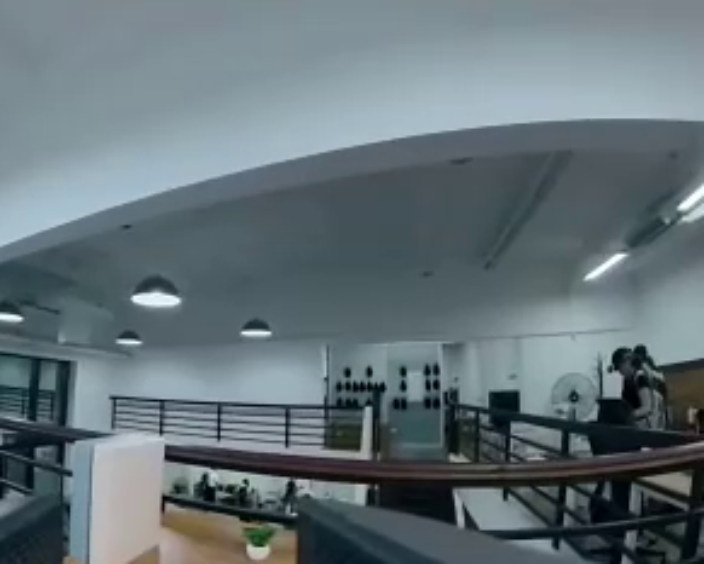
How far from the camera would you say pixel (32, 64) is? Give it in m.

1.8

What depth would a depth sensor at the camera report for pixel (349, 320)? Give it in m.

6.0

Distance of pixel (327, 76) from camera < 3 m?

yes

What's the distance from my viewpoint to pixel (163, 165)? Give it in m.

1.6

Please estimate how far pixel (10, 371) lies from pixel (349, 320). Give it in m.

5.9

